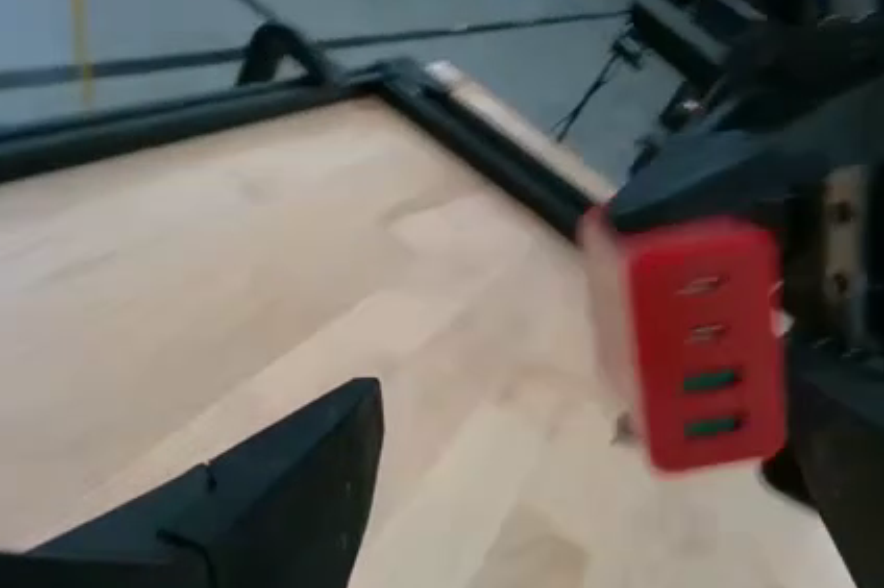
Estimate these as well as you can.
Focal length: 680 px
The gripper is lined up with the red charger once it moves 19 millimetres right and 14 millimetres up.
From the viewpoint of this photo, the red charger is 122 millimetres away.
